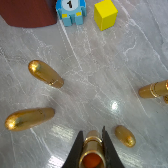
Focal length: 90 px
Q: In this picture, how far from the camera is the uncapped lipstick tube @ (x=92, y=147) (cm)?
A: 7 cm
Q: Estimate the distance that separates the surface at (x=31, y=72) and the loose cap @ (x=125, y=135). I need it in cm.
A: 12 cm
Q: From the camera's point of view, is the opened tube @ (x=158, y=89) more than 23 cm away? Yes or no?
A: No
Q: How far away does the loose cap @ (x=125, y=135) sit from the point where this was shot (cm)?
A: 11 cm
